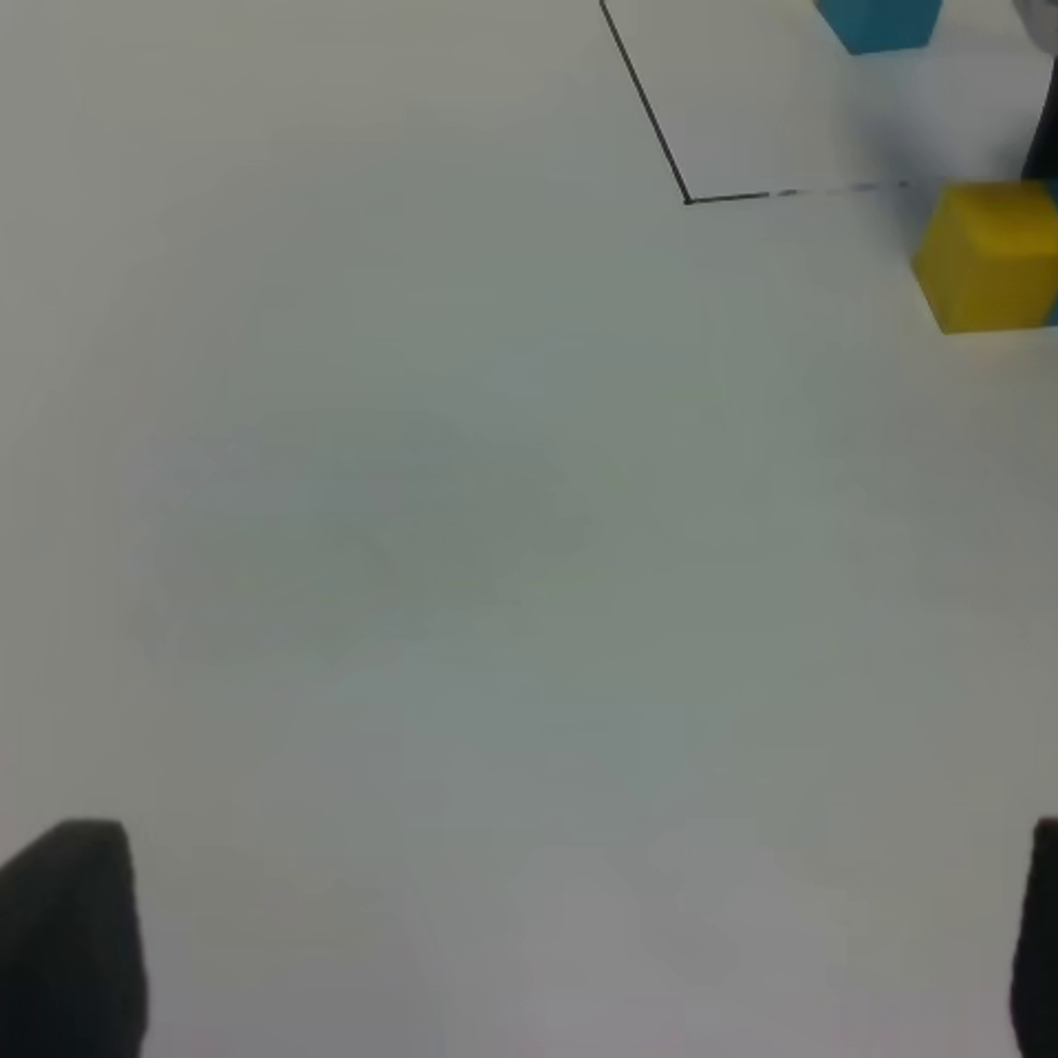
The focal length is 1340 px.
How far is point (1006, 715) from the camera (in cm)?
40.6
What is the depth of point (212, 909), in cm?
35.5
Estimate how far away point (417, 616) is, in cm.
41.2
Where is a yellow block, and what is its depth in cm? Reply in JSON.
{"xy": [997, 254], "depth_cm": 47.9}
